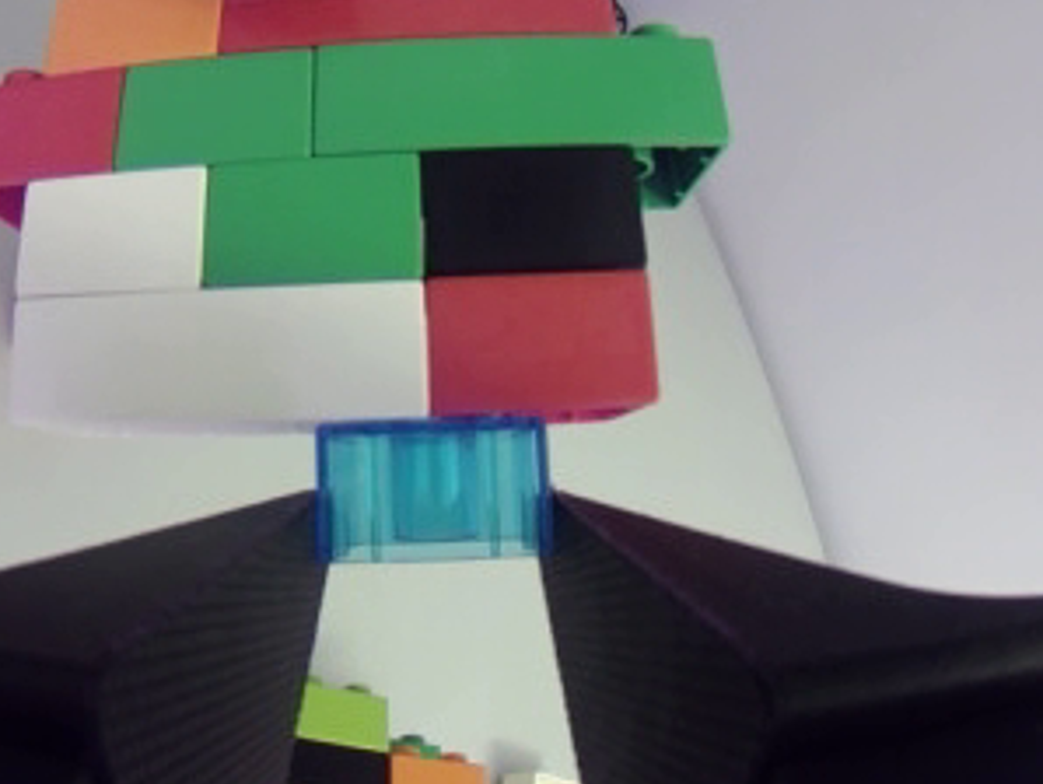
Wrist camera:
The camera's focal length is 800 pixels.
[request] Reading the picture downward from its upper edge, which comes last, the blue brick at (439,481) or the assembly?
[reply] the blue brick
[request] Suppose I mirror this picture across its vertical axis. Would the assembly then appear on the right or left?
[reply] right
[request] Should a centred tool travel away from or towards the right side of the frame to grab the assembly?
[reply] away from
